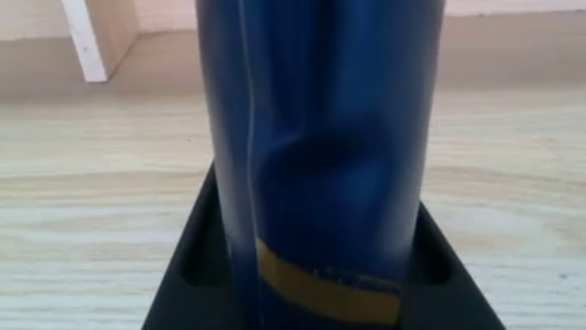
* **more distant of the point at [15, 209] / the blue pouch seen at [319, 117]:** point at [15, 209]
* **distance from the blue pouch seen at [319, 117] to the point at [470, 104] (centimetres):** 27.1
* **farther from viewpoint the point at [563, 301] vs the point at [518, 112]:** point at [518, 112]
